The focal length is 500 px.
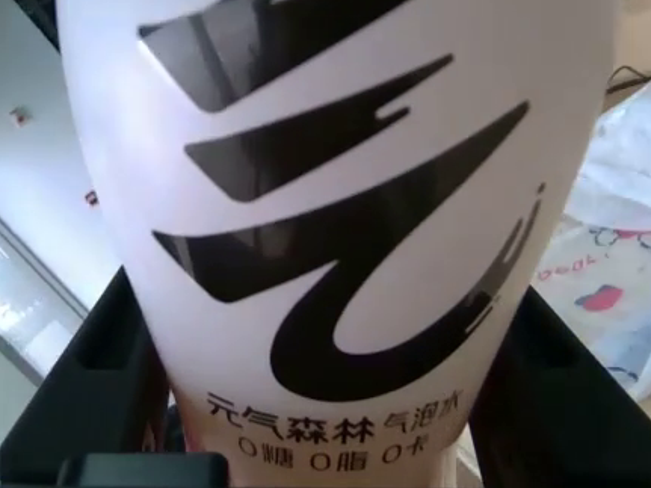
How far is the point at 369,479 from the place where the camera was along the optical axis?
0.083 meters

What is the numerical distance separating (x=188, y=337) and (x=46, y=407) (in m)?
0.024

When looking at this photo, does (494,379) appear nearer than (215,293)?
No

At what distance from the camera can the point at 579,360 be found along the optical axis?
0.281 feet

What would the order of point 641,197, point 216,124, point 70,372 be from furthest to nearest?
point 641,197 > point 70,372 > point 216,124

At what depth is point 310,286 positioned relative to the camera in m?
0.061

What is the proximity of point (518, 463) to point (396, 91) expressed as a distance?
0.203 feet

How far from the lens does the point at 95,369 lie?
0.080 m

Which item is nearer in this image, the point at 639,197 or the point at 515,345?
the point at 515,345

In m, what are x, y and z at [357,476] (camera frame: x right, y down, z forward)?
(0.005, 0.038, 0.082)

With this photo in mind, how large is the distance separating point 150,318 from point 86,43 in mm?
41

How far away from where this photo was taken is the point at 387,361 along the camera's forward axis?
0.227 feet

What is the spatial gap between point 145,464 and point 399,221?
4.4 cm

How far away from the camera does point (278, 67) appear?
0.157 feet

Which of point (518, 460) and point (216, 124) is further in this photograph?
point (518, 460)

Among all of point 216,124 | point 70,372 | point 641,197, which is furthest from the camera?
point 641,197

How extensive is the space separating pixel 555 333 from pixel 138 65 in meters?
0.080

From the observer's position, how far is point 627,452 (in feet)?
0.230

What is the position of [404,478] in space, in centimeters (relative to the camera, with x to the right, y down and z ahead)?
(1.3, 4.0, 8.6)

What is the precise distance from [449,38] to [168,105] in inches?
1.14

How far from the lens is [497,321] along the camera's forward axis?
0.075 metres

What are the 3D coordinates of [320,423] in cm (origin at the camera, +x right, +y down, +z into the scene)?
(-0.1, 2.7, 7.4)

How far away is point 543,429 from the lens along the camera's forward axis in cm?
7.3
